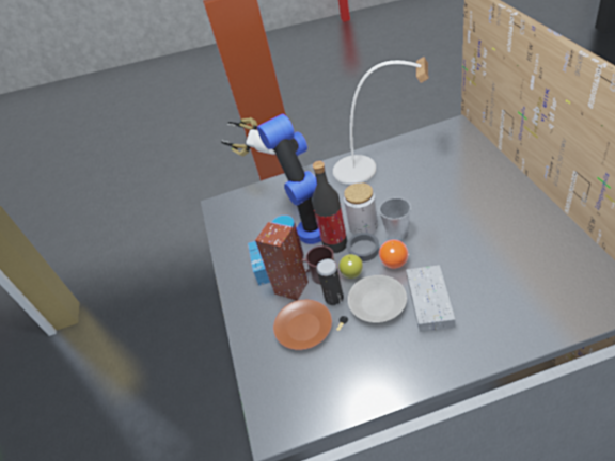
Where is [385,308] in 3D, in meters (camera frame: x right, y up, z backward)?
(0.203, -0.203, -1.327)

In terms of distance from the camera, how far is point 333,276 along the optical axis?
4.228ft

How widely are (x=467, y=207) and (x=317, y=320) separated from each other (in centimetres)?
57.8

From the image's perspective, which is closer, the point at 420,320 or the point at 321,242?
the point at 420,320

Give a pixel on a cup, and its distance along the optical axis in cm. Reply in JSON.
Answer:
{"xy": [395, 211], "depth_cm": 149.9}

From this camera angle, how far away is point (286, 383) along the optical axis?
123.3 cm

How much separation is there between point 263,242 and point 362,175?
0.563 m

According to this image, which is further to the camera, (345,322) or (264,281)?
(264,281)

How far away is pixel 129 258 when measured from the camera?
8.629 feet

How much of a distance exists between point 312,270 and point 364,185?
0.293 meters

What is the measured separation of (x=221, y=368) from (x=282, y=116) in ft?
3.729

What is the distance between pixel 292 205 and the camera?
1.690 m

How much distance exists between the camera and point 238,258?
5.120ft

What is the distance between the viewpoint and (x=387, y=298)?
1.350m

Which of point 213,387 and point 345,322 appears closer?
point 345,322

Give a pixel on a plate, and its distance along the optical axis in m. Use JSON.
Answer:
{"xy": [377, 298], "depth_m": 1.356}

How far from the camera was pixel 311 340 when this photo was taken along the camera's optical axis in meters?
1.294

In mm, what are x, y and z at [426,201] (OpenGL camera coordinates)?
(369, 91, -1587)

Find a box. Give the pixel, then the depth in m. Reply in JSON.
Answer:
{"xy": [282, 260], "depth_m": 1.292}

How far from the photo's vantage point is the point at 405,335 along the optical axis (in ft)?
4.154
